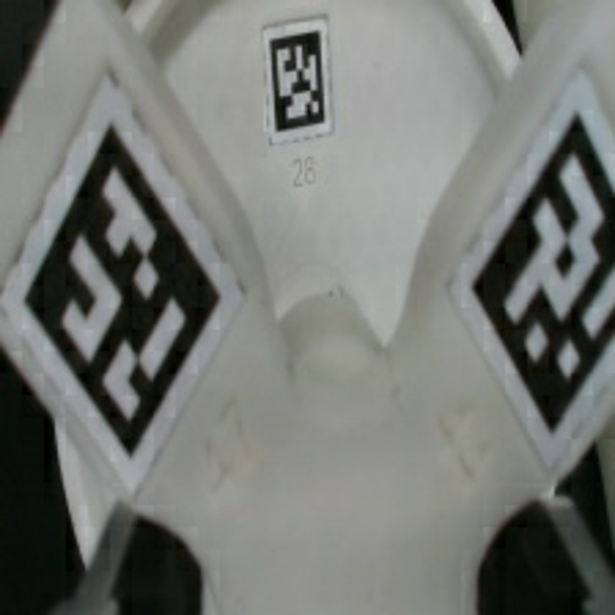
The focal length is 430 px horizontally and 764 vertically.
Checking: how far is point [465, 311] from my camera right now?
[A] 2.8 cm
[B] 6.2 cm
B
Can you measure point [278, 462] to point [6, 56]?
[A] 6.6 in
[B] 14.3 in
A
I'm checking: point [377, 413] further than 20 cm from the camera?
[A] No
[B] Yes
A
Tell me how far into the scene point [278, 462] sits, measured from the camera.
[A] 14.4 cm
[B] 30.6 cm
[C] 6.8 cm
C
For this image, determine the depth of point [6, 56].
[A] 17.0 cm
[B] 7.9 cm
A
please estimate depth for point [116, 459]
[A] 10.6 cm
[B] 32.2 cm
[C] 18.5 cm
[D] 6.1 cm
D
